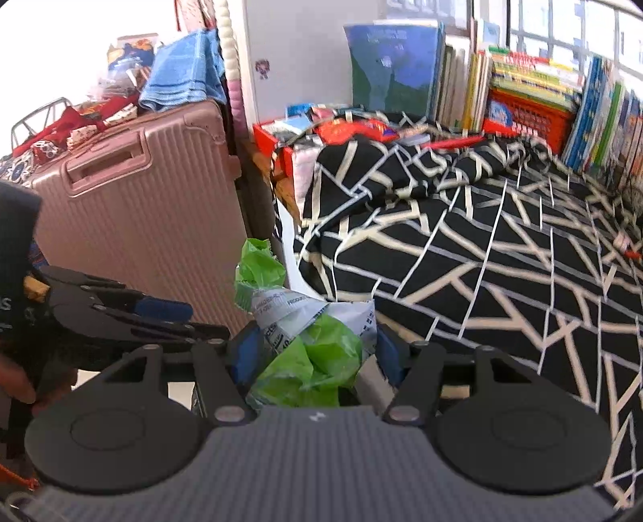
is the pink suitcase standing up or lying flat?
standing upright
How far does the black patterned bedspread seen at 482,261 lie from the point of view of this shot (cm)? Round it. Use a full sentence.
The distance between the lens and the black patterned bedspread seen at 482,261 is 29 centimetres.
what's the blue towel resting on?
the pink suitcase
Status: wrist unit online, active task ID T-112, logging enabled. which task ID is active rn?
T-112
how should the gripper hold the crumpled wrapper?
Pinch it firmly enough that it doesn't slip, since it's light and will just squash.
how much behind point 537,101 is point 193,47
In cm, please. Round it. Use a full sentence.
Depth-wise, point 193,47 exceeds point 537,101 by 12 centimetres.
